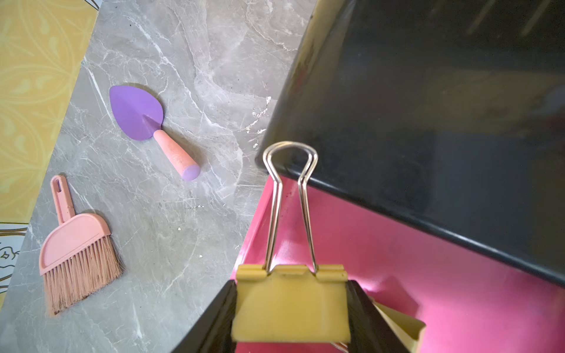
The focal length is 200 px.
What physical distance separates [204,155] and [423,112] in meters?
0.280

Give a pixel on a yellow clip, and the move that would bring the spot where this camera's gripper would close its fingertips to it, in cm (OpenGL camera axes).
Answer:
(290, 299), offset (0.1, 0.1, 1.0)

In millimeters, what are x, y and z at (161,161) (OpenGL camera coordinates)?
(-195, 22, -305)

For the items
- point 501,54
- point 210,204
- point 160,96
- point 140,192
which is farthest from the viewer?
point 160,96

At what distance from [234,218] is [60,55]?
1.544ft

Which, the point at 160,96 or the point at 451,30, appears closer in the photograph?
the point at 451,30

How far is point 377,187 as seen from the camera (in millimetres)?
80

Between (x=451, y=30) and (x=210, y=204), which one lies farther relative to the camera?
(x=210, y=204)

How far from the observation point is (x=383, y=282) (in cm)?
12.4

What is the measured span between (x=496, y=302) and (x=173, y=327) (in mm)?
334

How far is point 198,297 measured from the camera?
0.873 feet

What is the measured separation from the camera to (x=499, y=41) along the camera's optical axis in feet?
0.266

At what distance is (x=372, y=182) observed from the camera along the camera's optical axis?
8.0cm

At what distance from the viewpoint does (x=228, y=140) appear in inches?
11.55

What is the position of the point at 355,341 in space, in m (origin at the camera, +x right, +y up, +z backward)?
(0.026, -0.060, -0.077)

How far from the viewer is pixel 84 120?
34.1 centimetres

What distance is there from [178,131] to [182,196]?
95 millimetres

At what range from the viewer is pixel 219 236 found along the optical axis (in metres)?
0.274
